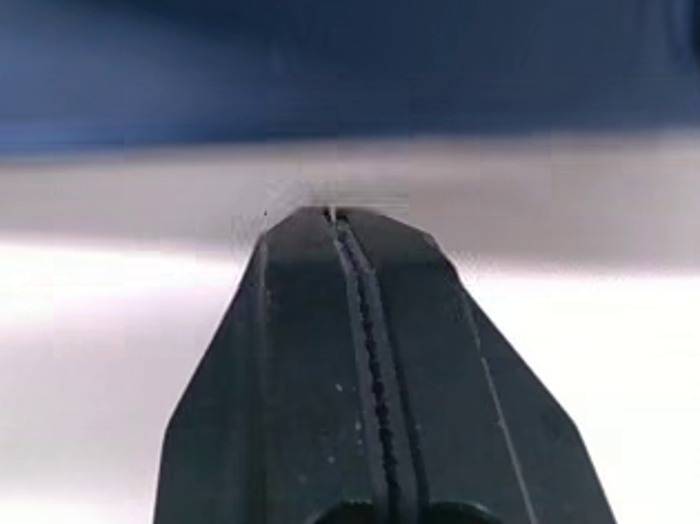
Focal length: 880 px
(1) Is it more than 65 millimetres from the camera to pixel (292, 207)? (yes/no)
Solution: yes
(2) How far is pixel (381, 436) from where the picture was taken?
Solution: Roughly 63 millimetres.
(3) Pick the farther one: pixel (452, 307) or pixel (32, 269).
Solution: Pixel (32, 269) is further away.
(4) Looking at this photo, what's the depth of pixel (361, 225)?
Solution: The depth is 84 millimetres.
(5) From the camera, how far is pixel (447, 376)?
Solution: 68 millimetres or so.
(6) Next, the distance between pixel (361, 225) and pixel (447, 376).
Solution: That's roughly 21 millimetres.
